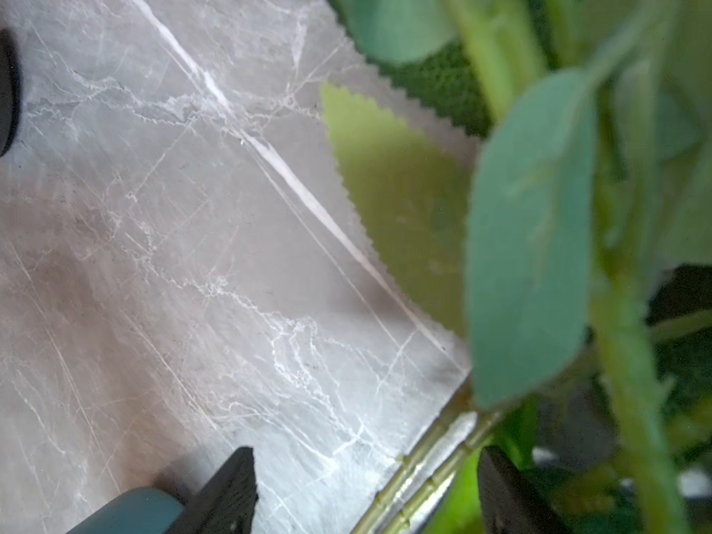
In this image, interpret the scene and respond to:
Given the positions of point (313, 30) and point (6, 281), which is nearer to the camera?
point (313, 30)

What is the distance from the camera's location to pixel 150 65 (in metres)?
0.17

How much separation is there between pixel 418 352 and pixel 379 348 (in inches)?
0.59

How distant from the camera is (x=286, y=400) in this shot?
0.499ft

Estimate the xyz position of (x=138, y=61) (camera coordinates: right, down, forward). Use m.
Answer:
(-0.108, -0.096, 0.179)

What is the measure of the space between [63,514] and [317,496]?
0.24 m

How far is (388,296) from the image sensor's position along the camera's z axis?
0.12 meters

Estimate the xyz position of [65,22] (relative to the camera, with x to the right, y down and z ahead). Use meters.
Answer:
(-0.167, -0.131, 0.207)

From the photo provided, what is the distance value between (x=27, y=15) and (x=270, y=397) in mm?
272

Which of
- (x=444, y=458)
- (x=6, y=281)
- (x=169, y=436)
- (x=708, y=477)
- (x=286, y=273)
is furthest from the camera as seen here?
(x=6, y=281)

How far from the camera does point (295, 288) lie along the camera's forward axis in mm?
145

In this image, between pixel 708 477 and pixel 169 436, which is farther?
pixel 169 436

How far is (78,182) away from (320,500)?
0.21 metres

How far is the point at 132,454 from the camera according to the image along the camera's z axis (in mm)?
213

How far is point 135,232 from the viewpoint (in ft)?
0.63

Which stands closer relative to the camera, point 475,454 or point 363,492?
point 475,454

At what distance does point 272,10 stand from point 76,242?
0.18 m

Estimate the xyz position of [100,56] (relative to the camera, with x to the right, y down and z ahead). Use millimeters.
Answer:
(-137, -106, 194)

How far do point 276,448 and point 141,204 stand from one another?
0.439ft

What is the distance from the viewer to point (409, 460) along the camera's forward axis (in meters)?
0.13

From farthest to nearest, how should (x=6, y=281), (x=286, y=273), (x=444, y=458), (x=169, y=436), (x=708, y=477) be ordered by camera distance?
(x=6, y=281), (x=169, y=436), (x=286, y=273), (x=444, y=458), (x=708, y=477)

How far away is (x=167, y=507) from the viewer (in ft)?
0.59

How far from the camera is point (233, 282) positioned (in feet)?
0.53
